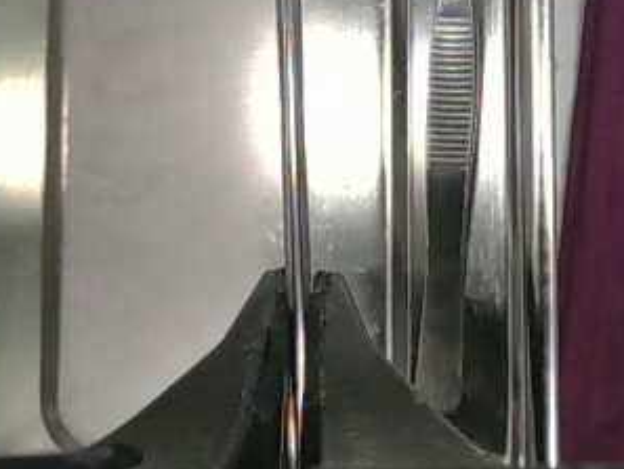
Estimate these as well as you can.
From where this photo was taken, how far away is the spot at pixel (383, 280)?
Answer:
Depth: 19 centimetres.
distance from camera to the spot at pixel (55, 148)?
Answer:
Around 21 centimetres.
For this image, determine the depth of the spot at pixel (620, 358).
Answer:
I'd estimate 18 centimetres.
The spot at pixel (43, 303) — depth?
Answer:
It's 22 centimetres away.
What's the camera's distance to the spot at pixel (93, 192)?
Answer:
Maybe 21 centimetres.
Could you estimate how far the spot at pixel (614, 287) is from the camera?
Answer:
18 centimetres, roughly.
